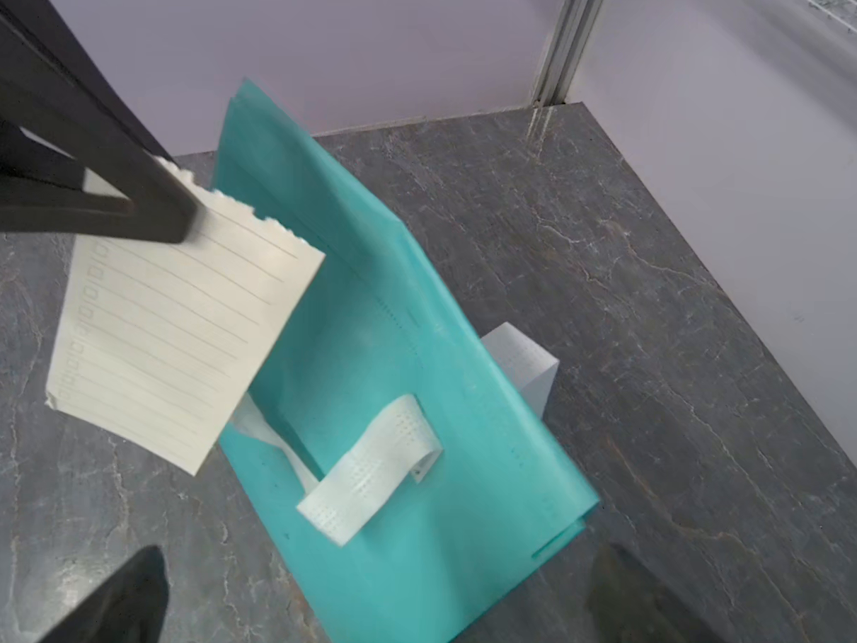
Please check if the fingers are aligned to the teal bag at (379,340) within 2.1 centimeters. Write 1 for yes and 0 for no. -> 1
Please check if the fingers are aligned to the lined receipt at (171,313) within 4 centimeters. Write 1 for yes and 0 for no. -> 0
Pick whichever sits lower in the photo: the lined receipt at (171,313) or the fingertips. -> the fingertips
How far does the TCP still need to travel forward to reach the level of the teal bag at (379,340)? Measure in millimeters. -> 103 millimeters
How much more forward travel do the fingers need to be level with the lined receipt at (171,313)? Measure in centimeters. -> 7.4 centimeters
